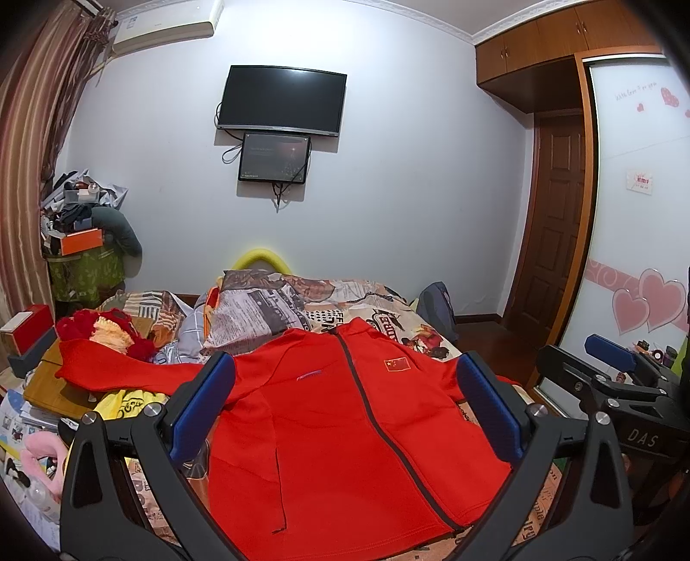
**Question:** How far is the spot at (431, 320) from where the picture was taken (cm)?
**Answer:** 171.5 cm

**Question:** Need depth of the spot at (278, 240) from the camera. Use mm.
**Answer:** 1572 mm

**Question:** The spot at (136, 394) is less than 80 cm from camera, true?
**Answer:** Yep

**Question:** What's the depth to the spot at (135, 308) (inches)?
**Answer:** 33.0 in

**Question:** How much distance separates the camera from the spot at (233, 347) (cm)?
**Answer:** 64.3 cm

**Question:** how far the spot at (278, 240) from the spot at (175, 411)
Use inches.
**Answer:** 61.8 in

